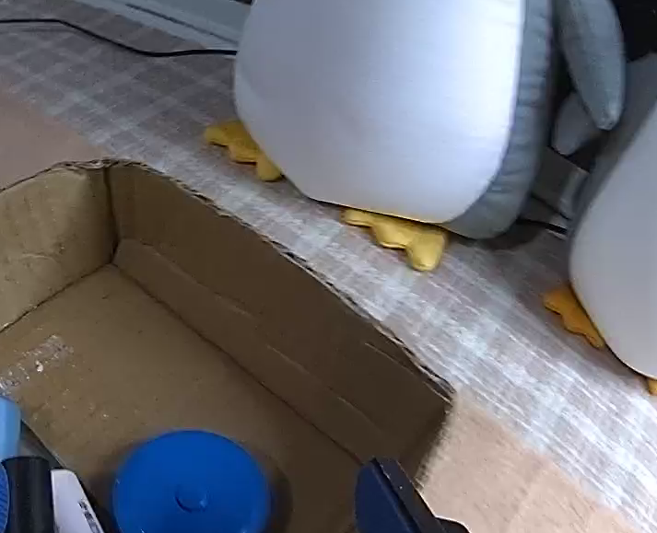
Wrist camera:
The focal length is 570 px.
the spot at (89, 123) depth from viewpoint:
32.7cm
depth to the spot at (398, 433):
18.4cm
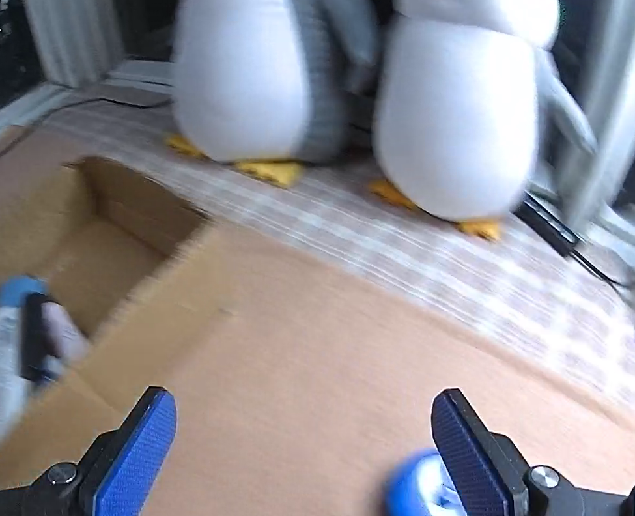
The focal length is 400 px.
the spot at (277, 134) depth from viewpoint:
30.6cm
depth to the spot at (560, 1):
23.0cm
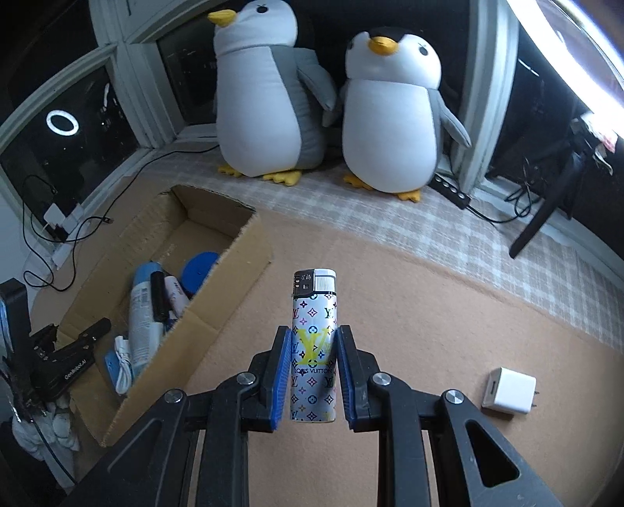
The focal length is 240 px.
the spot at (477, 302) depth from viewpoint:
19.9cm
depth to the spot at (435, 203):
27.8cm
